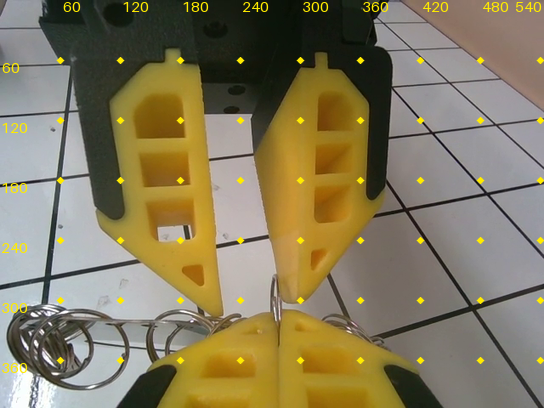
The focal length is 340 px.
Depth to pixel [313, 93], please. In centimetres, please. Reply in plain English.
Estimated at 8.6 centimetres.

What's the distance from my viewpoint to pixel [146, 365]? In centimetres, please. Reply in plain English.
20.8 centimetres, roughly.

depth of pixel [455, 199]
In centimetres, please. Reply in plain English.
Roughly 33.3 centimetres.

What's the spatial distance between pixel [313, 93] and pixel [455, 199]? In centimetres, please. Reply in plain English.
Close to 30.2 centimetres.

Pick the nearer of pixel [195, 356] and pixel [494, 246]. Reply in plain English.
pixel [195, 356]

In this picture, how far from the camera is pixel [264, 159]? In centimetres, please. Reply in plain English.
I'd estimate 12.2 centimetres.

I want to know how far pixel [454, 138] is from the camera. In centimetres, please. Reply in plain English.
It's 39.9 centimetres away.

